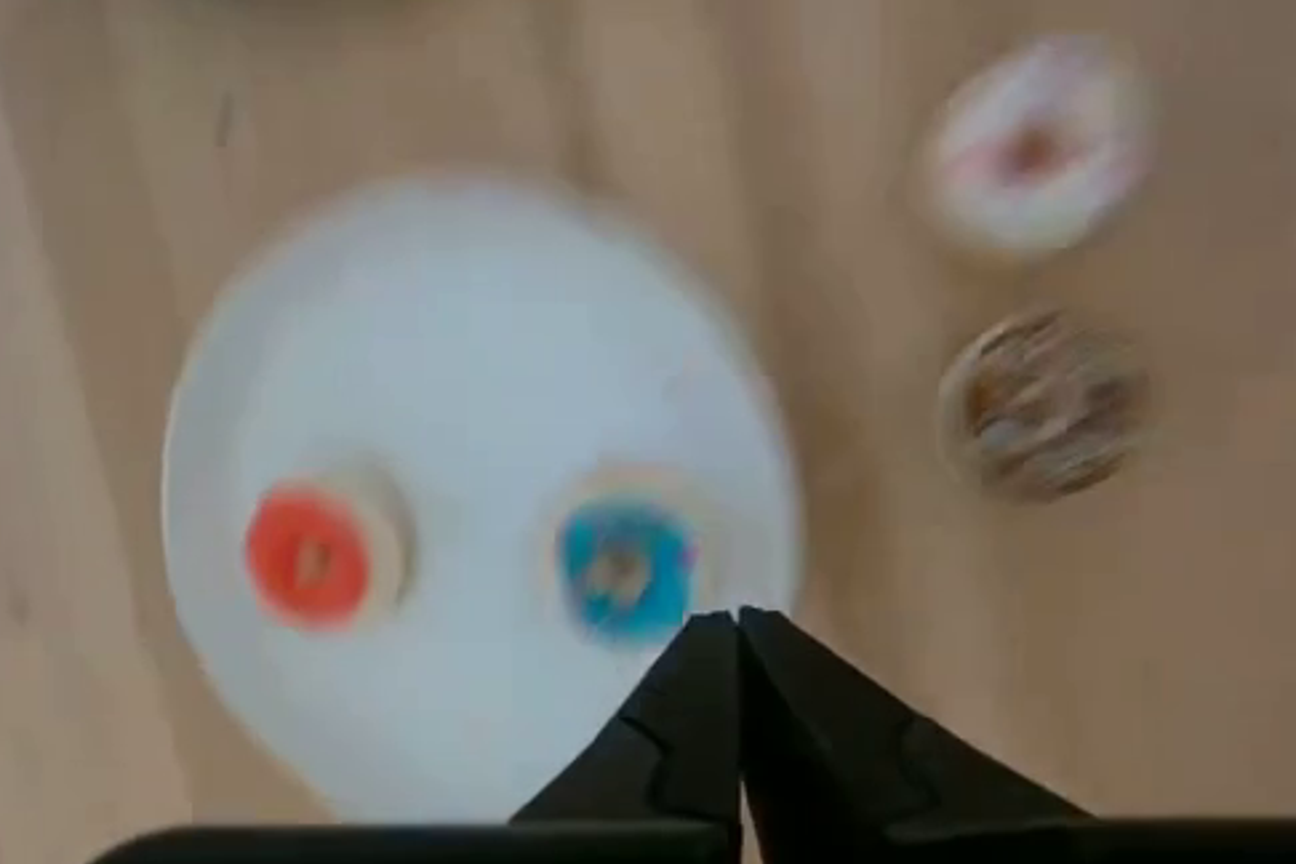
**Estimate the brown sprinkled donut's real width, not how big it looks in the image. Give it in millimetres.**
51

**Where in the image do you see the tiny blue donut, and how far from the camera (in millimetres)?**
(622, 572), 253 mm

